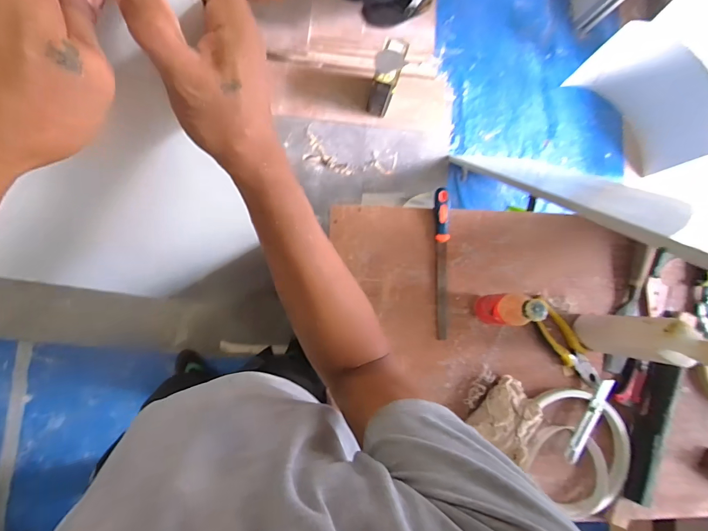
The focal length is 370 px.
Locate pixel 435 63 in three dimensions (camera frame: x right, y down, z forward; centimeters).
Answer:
(35.4, -87.5, 161.8)

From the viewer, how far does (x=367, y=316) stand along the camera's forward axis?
1.175 ft

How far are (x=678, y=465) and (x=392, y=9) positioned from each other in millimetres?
1745

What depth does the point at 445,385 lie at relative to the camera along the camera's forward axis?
707mm

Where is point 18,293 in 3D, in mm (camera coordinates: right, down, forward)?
(-1216, 102, 1306)

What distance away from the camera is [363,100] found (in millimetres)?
1501

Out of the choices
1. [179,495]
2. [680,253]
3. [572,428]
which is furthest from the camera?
[572,428]

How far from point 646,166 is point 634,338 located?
4.906 feet

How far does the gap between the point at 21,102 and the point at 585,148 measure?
6.367ft

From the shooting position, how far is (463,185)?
5.025 ft

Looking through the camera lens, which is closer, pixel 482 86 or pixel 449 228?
pixel 449 228

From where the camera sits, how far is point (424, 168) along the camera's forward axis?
1.580m

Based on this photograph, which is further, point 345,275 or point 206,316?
point 206,316

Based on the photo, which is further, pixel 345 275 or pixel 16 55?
pixel 345 275

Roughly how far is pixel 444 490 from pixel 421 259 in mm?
530

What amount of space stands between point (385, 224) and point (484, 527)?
0.578 meters

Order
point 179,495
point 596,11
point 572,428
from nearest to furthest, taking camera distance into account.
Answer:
point 179,495 → point 572,428 → point 596,11

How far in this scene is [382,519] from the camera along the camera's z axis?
205 millimetres

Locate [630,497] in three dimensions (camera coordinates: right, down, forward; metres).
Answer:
(0.498, 0.417, 0.667)

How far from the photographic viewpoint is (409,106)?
63.04 inches

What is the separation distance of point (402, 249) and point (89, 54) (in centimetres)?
61.2

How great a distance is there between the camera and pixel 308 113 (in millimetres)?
1553

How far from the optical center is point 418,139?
1.593 meters
